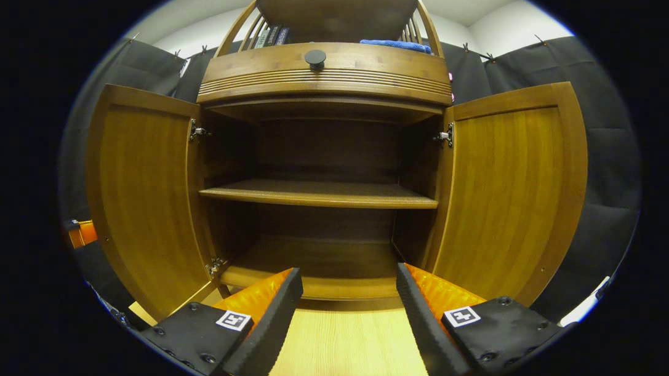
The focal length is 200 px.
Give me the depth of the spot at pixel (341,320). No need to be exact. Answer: Around 0.44 m
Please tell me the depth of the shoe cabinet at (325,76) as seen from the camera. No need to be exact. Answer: Around 0.35 m
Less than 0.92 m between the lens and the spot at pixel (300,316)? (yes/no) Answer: Yes
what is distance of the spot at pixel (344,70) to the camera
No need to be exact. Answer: Around 0.34 m
